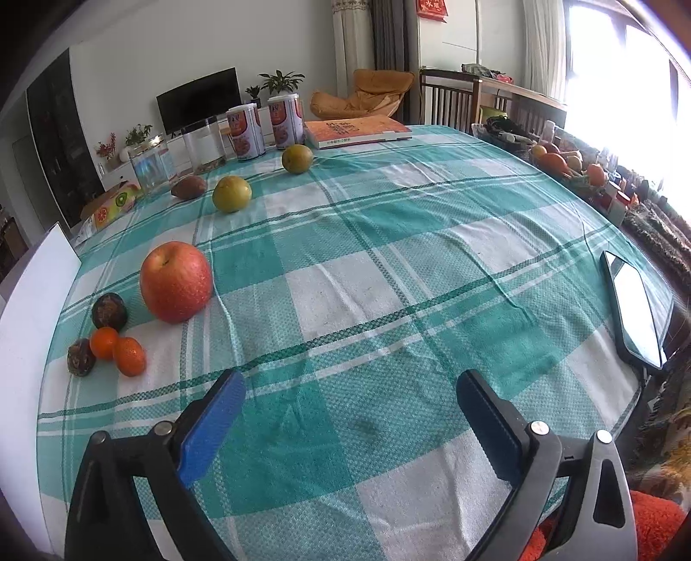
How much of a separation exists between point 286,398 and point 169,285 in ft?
0.395

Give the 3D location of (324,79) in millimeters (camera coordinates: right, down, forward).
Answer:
(-266, -2262, 2062)

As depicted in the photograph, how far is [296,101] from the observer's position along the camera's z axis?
1.357ft

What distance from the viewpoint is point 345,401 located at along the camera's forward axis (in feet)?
0.482

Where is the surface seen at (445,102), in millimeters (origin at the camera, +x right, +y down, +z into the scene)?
(762, -1559, 1607)

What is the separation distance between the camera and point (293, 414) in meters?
0.142

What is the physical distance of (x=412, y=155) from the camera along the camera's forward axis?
0.404 meters

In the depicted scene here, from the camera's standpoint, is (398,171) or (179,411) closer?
(179,411)

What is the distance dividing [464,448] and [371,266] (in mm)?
156

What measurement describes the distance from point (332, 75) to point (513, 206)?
2.841 meters

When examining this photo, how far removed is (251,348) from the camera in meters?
0.174

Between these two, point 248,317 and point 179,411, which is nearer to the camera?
point 179,411

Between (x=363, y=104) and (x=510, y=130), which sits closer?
(x=510, y=130)

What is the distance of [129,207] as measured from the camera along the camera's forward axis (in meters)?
0.392

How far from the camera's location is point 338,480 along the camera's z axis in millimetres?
116

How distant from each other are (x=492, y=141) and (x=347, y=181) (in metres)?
0.615

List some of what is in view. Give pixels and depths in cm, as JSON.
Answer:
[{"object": "apple", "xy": [176, 288], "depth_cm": 16.8}]

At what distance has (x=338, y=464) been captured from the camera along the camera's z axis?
12.2cm
